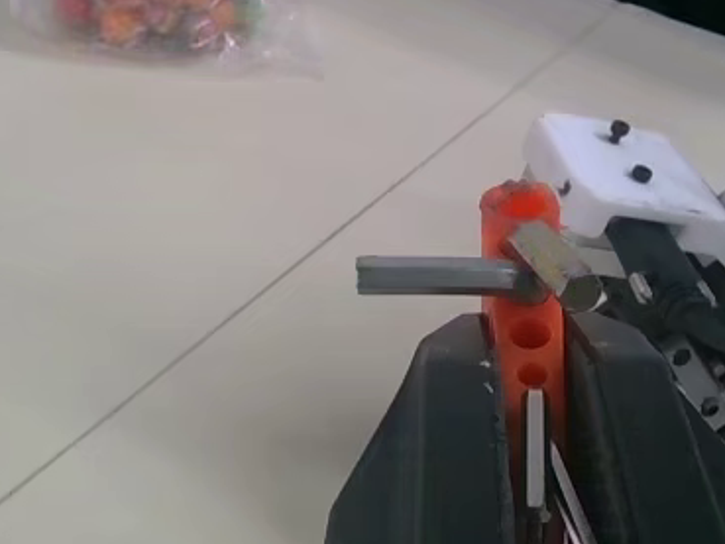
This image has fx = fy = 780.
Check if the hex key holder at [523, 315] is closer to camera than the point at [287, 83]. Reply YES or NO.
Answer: YES.
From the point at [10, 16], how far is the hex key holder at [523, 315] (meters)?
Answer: Approx. 0.514 meters.
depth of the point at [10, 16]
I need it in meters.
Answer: Approx. 0.509 meters.
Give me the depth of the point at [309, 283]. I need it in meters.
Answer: Approx. 0.345 meters.
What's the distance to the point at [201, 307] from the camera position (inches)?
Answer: Approx. 12.9 inches.
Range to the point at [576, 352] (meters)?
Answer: Approx. 0.080 meters.
